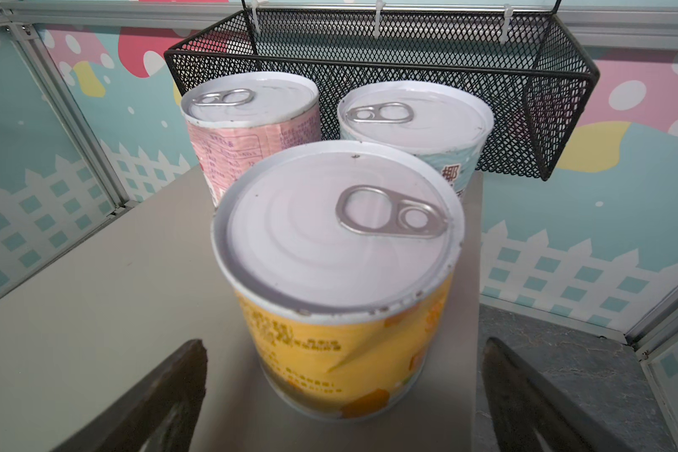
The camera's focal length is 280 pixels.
vertical distance from gripper axis to the yellow can seen at (340, 280) (end-effector frame)?
Up by 1.6 inches.

